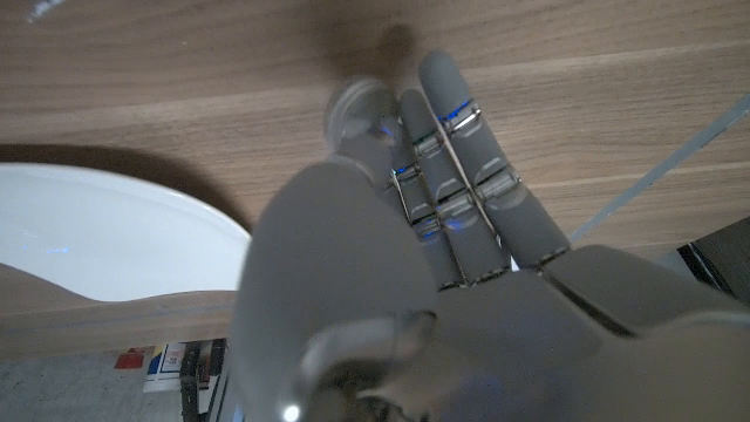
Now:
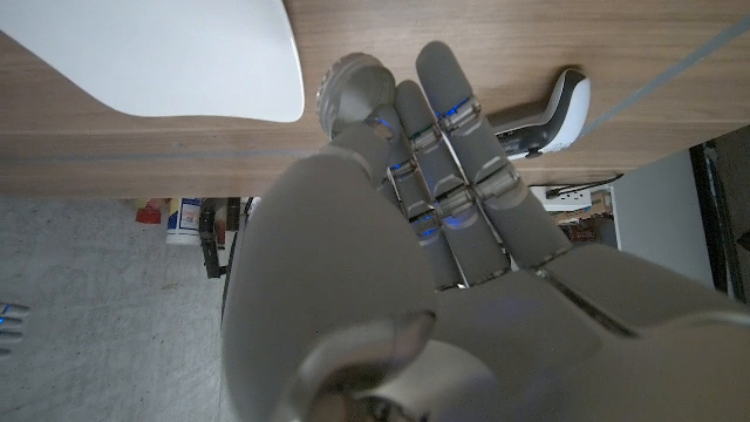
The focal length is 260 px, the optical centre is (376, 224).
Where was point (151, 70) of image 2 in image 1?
[137, 267]
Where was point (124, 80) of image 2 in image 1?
[112, 275]
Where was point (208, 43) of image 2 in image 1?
[187, 246]
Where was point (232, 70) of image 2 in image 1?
[209, 259]
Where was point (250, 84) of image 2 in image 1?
[225, 266]
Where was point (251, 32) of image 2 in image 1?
[223, 238]
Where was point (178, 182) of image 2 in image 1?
[162, 332]
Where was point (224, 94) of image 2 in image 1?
[202, 274]
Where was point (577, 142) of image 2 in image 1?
hidden
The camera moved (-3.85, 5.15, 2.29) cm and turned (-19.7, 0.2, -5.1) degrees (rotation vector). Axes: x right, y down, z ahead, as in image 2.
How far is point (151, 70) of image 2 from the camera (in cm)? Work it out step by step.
In image 1: (137, 267)
Lens distortion: small, but non-square pixels can throw off triangulation
Depth ≈ 22.0 cm
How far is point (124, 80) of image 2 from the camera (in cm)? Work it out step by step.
In image 1: (112, 275)
Lens distortion: small, but non-square pixels can throw off triangulation
Depth ≈ 22.8 cm
